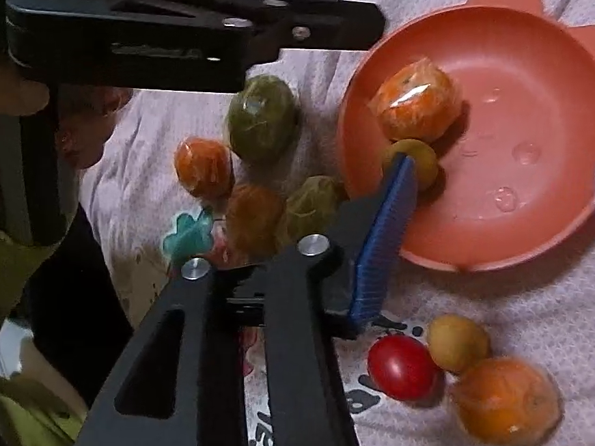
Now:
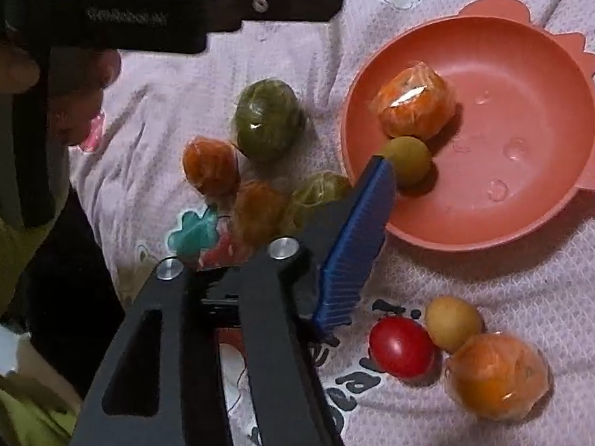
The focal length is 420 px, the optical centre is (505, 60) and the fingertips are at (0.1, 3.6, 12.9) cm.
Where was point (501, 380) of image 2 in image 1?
[508, 411]
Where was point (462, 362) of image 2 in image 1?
[466, 389]
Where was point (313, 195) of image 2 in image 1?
[308, 202]
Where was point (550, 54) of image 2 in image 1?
[562, 48]
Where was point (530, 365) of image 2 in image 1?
[539, 393]
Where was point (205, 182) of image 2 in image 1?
[200, 184]
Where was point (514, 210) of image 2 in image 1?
[524, 221]
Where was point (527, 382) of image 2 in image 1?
[535, 411]
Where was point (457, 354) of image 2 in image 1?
[461, 379]
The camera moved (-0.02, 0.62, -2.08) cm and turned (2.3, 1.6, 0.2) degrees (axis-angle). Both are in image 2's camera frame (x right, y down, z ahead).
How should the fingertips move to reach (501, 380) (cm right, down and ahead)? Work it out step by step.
Match in image 1: (508, 411)
Lens distortion: too large to triangulate
Estimated depth ≈ 12.2 cm
Right of the camera ≈ -0.2 cm
Down from the camera ≈ 11.8 cm
Offset = (right, down, depth) - fingertips = (-0.2, 11.8, 12.2) - (0.1, 3.6, 12.9) = (-0.3, 8.2, -0.7) cm
Between the fingers? no
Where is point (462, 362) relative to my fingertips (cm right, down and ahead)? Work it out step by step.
Match in image 1: (466, 389)
Lens distortion: too large to triangulate
Estimated depth ≈ 13.1 cm
Right of the camera ≈ -1.7 cm
Down from the camera ≈ 11.7 cm
Offset = (right, down, depth) - fingertips = (-1.7, 11.7, 13.1) - (0.1, 3.6, 12.9) = (-1.8, 8.1, 0.2) cm
Between the fingers? no
